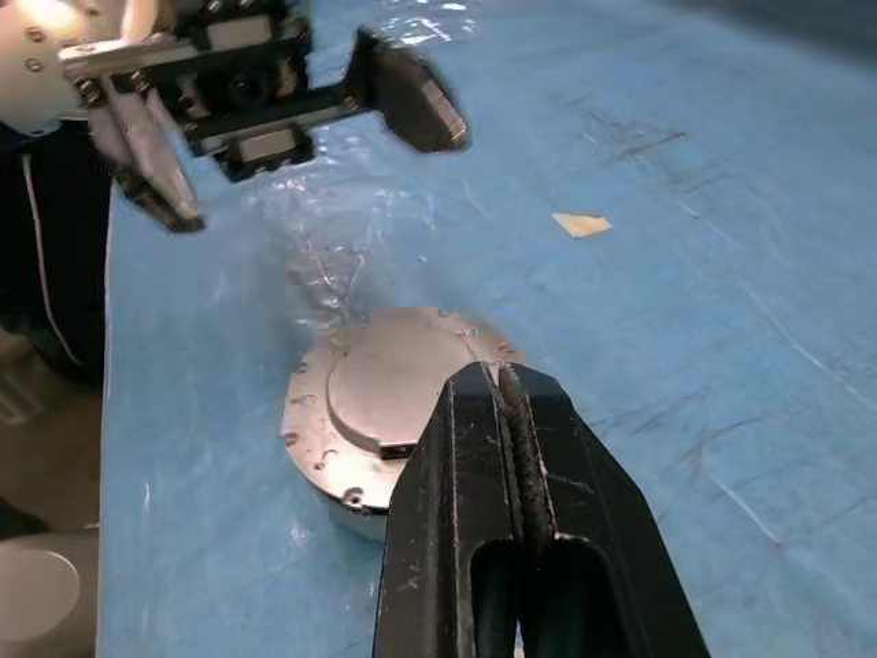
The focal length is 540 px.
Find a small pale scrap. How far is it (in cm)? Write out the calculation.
Position in the image: (583, 224)
Edge pixels: (561, 225), (610, 225)
Apparent span = 610 − 561 = 49 px
Real span ≈ 2.8 cm
Distance = focal length × real span ÷ apparent span = 540 × 2.8 ÷ 49 = 30.9 cm
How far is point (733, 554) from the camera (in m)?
0.180
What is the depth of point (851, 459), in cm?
19.6
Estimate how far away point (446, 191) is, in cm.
35.6
